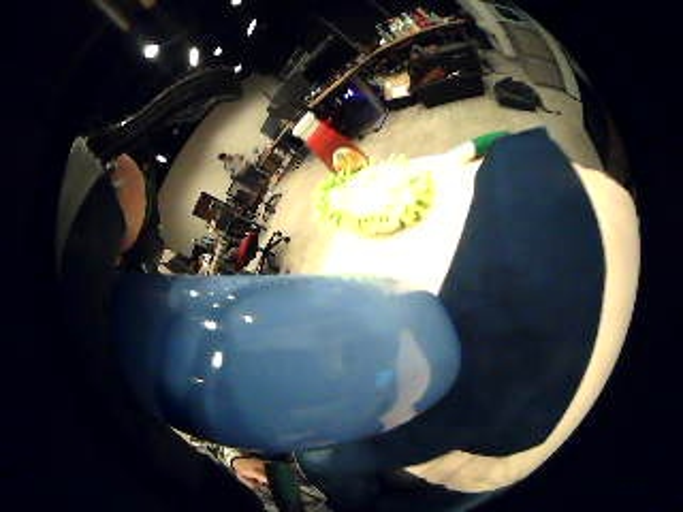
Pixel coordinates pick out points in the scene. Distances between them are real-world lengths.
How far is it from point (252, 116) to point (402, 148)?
14.945ft

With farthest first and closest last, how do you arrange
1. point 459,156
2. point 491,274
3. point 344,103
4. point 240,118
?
1. point 240,118
2. point 344,103
3. point 459,156
4. point 491,274

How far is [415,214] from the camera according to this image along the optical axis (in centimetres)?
20.3

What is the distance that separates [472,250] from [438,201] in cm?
10.7

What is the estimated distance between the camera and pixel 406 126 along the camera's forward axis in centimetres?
116.5

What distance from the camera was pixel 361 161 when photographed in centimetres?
26.0

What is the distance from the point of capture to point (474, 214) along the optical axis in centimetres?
12.1

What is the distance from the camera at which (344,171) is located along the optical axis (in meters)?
0.261

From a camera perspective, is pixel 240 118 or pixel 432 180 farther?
pixel 240 118

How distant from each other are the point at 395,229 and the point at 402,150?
120.2 cm

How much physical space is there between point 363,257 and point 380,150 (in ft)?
4.641

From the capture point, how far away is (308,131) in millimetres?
199

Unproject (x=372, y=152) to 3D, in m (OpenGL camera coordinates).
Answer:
(0.247, 0.901, -1.394)

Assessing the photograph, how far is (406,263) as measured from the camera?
20.0cm

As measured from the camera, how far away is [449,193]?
0.608 feet

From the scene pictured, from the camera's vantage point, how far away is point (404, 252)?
0.681 feet

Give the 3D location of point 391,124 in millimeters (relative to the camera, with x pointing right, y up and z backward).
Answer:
(453, 1228, -1338)

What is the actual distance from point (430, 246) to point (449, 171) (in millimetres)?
113

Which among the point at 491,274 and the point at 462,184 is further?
the point at 462,184

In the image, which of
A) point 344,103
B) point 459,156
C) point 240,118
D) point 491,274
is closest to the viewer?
point 491,274

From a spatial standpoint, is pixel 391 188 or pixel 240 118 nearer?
pixel 391 188

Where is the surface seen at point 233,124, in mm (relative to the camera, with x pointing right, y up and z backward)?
(-3056, 3307, -3050)

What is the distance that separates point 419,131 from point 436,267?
1376 millimetres
